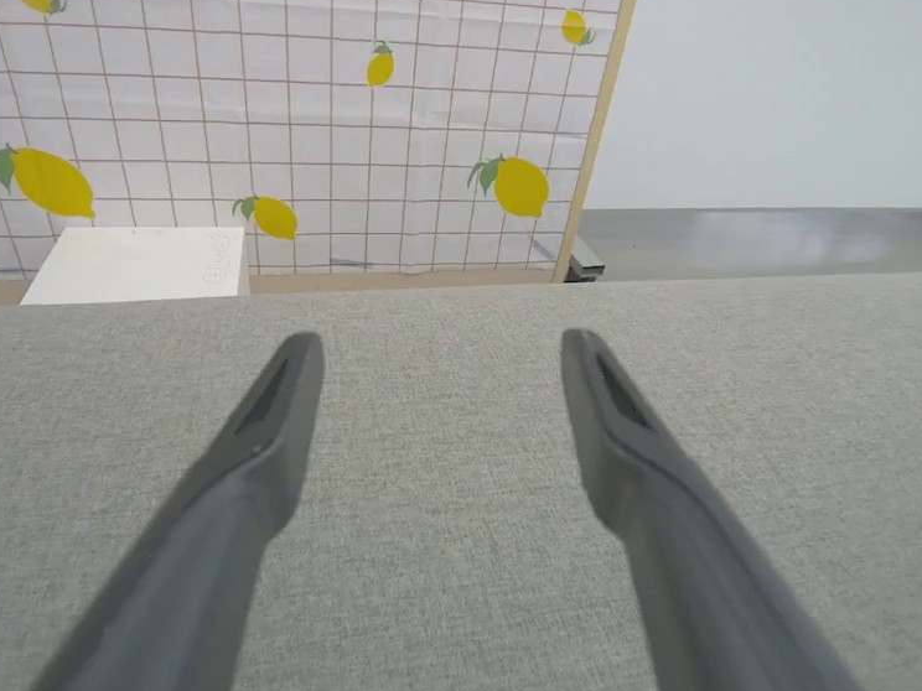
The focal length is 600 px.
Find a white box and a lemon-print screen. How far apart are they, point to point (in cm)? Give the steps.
White box: pixel (140, 263), depth ≈ 71.9 cm
Lemon-print screen: pixel (122, 69), depth ≈ 66.7 cm
Gap across the image ≈ 21.2 cm
Depth gap = 71.9 - 66.7 = 5.2 cm
Distance = √(gap across the image² + depth gap²) = √(21.2² + 5.2²) = 21.8 cm
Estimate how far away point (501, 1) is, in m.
0.701
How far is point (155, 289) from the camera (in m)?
0.677
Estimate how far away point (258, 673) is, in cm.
15.7
